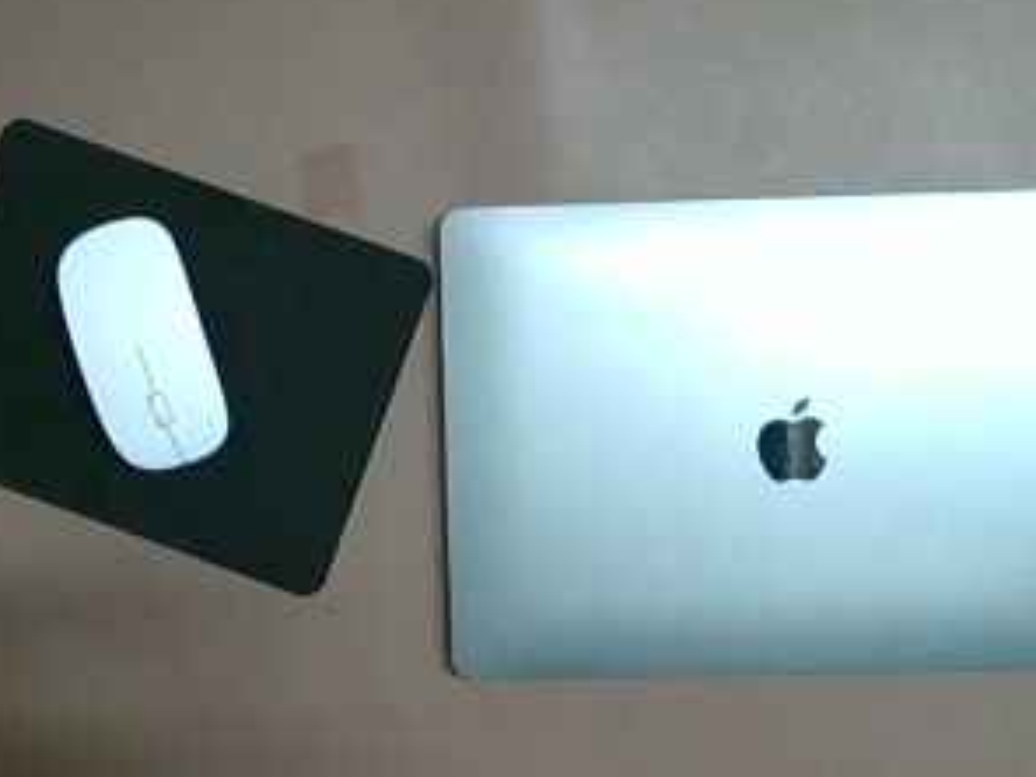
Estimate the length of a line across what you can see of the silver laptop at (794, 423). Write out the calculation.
Physical size ≈ 20.8 cm
Edge pixels: (789, 200), (800, 669)
Size in pixels = √((800 - 789)² + (669 - 200)²) = 469 px
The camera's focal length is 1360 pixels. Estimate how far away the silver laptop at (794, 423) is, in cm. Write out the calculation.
Distance = focal length × physical size / size in pixels = 1360 × 20.8 / 469 = 60.3 cm
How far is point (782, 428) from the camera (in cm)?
59.8
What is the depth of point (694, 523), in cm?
60.6
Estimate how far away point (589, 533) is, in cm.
60.9
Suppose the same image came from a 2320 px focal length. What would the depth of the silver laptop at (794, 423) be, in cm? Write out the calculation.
Distance = focal length × physical size / size in pixels = 2320 × 20.8 / 469 = 102.9 cm
